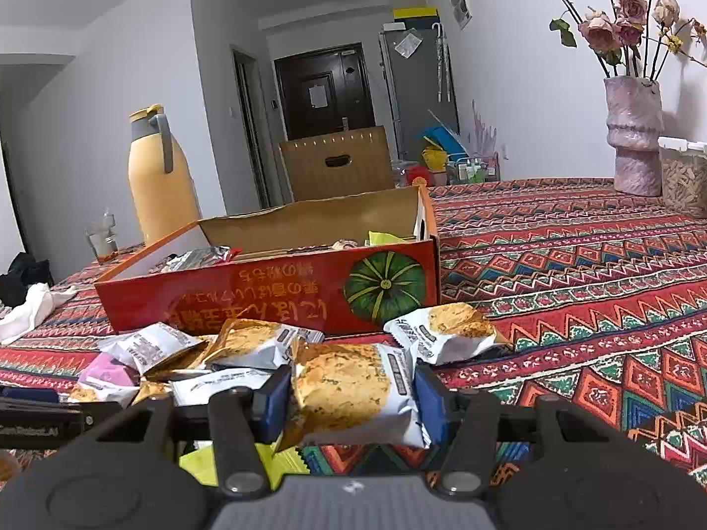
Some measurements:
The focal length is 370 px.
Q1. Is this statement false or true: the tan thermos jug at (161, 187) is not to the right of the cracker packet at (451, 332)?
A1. True

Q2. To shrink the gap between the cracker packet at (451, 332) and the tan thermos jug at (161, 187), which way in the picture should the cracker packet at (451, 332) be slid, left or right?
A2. Left

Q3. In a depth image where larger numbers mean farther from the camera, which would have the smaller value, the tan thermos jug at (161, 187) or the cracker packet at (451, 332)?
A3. The cracker packet

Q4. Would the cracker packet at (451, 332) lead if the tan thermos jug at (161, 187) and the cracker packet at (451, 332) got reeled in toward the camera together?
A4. Yes

